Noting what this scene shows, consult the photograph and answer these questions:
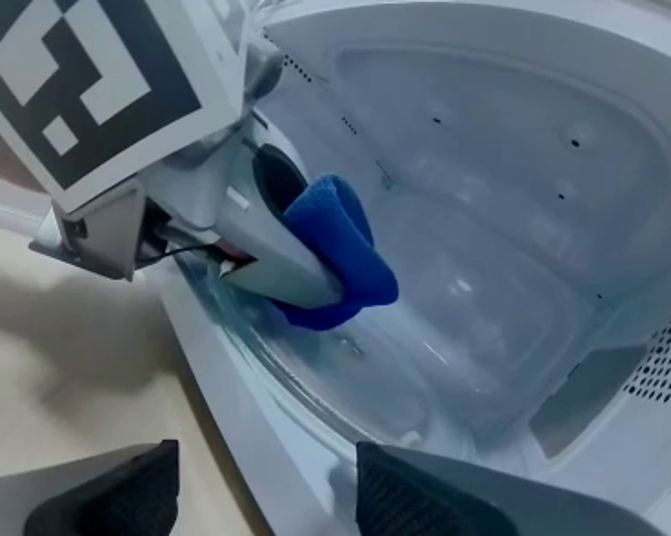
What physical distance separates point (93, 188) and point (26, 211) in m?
0.161

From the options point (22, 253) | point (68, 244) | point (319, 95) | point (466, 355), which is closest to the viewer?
point (68, 244)

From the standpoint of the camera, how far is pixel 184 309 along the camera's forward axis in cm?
13.4

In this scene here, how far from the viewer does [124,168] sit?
2.73 inches

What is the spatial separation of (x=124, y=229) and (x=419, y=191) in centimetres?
34.4

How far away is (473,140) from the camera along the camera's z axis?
0.230 meters

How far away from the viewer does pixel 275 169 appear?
0.149 m

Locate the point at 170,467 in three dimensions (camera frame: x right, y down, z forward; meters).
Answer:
(-0.041, 0.053, 0.052)

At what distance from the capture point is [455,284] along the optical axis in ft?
1.075

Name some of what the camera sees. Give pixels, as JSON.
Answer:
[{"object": "microwave", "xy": [526, 119]}]

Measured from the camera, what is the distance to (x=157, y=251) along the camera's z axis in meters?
0.117

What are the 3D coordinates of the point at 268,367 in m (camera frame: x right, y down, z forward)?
(-0.030, 0.047, 0.121)

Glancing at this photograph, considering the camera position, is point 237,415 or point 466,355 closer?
point 237,415

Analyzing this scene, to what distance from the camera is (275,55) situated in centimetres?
11.8

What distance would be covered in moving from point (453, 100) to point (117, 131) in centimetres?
22.5

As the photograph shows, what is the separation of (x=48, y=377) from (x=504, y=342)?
0.384 meters

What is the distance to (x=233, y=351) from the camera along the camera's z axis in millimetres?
115

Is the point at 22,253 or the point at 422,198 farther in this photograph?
the point at 422,198
